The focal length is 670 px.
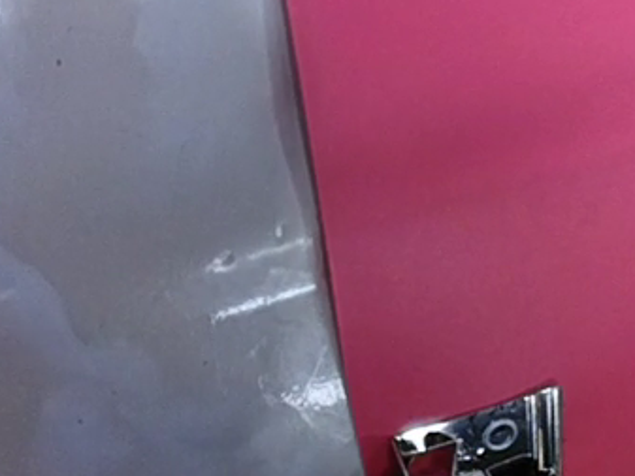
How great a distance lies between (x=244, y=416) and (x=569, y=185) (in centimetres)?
6.1

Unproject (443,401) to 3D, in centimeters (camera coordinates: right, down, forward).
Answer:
(1.9, 2.5, 9.7)

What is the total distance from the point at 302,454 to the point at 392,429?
0.01 metres

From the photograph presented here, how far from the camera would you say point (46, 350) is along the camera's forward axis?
7.3 cm

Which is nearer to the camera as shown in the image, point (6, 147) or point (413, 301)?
point (6, 147)

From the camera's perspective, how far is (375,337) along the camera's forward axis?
0.294ft

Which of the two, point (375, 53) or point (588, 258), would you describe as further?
point (588, 258)

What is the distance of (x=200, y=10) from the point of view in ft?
0.24

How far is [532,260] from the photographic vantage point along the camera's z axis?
99 mm

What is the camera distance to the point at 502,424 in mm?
101

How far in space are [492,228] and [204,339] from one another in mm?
44

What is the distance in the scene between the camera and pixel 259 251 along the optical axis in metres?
0.08

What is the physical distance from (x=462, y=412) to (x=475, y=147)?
0.04 m

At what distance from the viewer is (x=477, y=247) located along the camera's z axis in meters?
0.09

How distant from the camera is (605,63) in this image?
99mm

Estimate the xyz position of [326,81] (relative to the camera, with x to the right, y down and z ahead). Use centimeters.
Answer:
(0.1, -1.9, 8.0)
